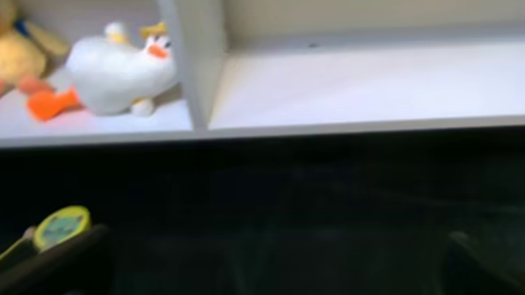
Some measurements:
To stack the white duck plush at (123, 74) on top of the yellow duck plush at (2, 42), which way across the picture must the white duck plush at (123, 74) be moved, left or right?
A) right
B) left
B)
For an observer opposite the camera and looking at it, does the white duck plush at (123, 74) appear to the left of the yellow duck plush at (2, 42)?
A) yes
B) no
A)
